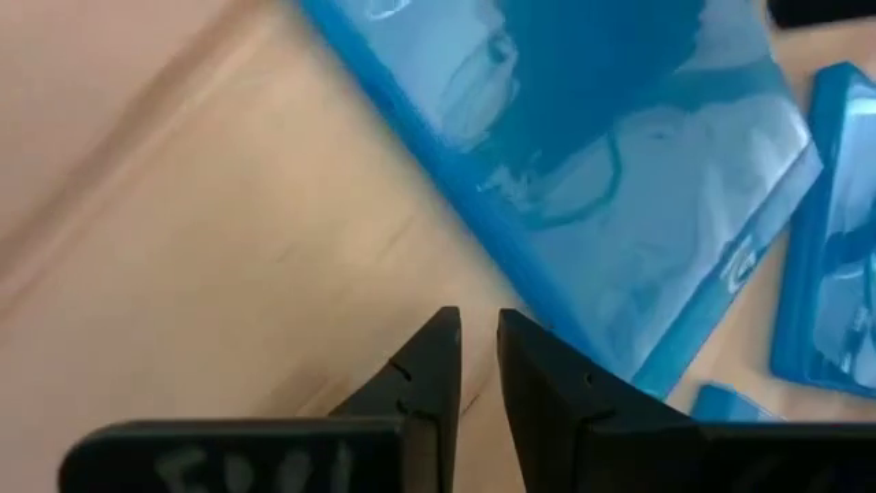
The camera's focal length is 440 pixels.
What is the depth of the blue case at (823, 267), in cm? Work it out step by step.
True size ≈ 13.9 cm
Opposite edges: (823, 70), (823, 385)
Size in pixels = 385 - 70 = 315 px
Distance = focal length * true size / size in pixels = 440 * 13.9 / 315 = 19.4 cm
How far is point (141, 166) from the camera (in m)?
0.10
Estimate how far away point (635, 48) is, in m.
0.14
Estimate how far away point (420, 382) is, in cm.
6.8
